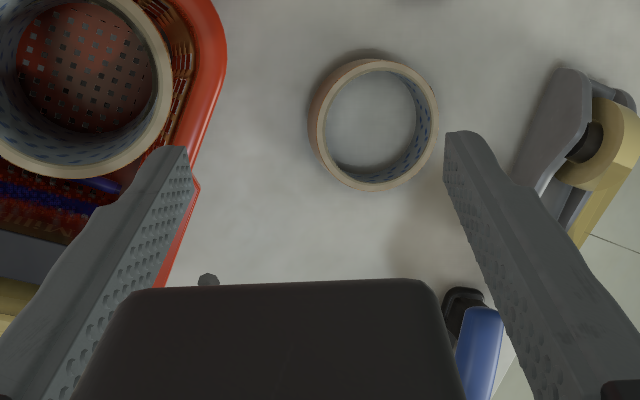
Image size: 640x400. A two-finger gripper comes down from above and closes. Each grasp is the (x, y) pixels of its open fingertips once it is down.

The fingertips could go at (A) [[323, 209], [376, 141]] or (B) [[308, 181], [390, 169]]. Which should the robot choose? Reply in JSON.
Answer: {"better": "A", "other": "finger_hits_object"}

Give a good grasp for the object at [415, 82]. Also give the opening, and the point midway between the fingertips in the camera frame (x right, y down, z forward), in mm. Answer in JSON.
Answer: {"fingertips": [[384, 91], [403, 49]], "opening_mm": 31, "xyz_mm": [51, -90, 362]}

